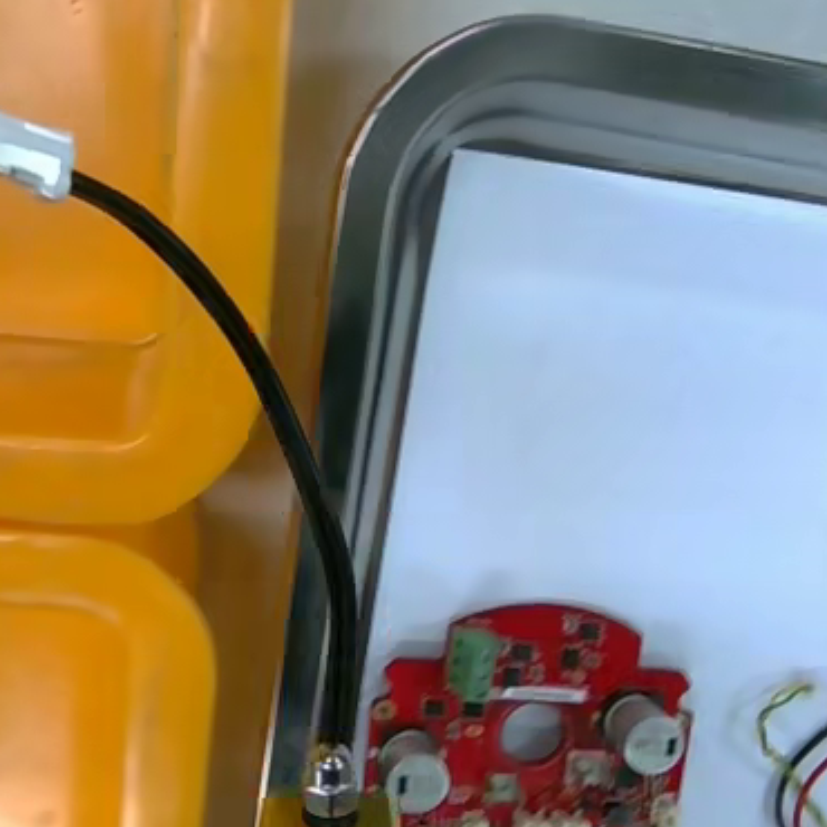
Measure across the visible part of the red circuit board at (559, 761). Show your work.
Physical size ≈ 9.0 cm
Opposite edges: (370, 734), (680, 779)
Size in the image = √((680 − 370)² + (779 − 734)²) = 313 px
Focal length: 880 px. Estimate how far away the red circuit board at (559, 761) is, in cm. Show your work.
Depth = focal length × physical size ÷ size in the image = 880 × 9.0 ÷ 313 = 25.3 cm
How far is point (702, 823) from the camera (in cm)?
26.4
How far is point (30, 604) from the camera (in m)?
0.153
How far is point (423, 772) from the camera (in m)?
0.220
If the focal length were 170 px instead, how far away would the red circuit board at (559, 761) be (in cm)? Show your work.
Depth = focal length × physical size ÷ size in the image = 170 × 9.0 ÷ 313 = 4.9 cm
